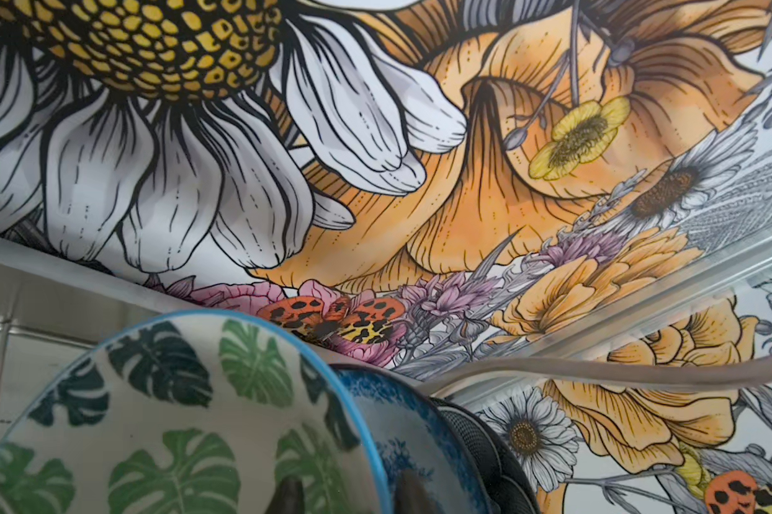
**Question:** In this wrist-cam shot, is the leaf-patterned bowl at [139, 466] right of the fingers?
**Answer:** No

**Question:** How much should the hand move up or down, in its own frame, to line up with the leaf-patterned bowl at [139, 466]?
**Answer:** 0.027m down

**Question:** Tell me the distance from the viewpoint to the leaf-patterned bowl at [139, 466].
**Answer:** 0.132m

